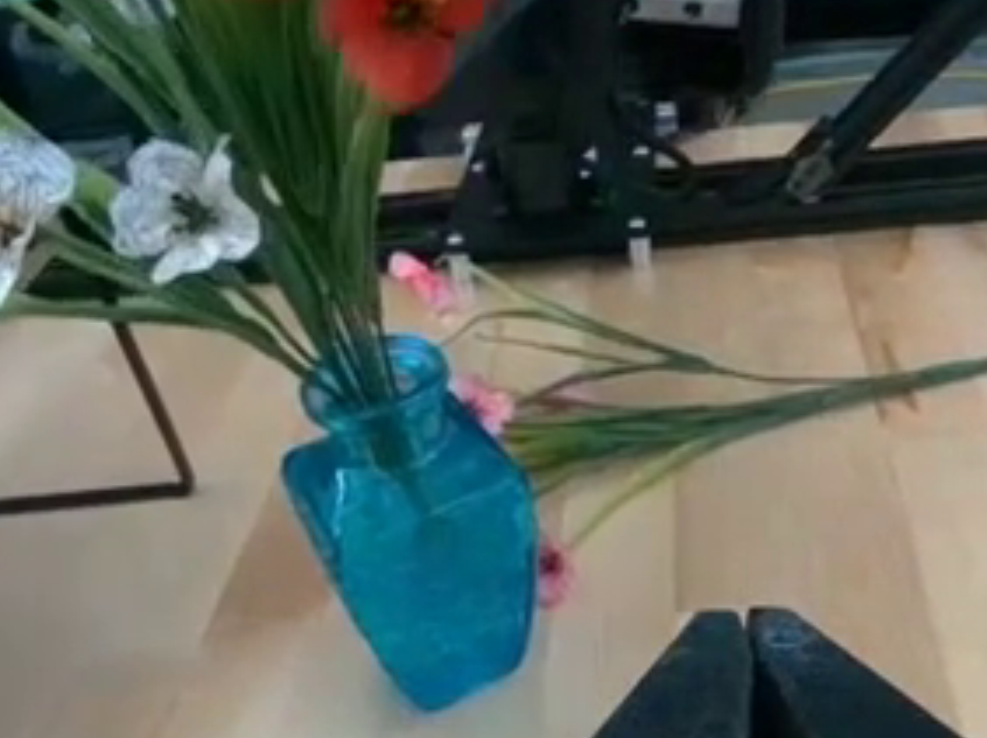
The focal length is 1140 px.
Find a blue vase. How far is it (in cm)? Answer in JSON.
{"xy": [411, 494], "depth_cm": 35.5}
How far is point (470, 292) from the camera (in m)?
0.662
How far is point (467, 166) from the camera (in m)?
0.733
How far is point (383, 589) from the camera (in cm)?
36.4
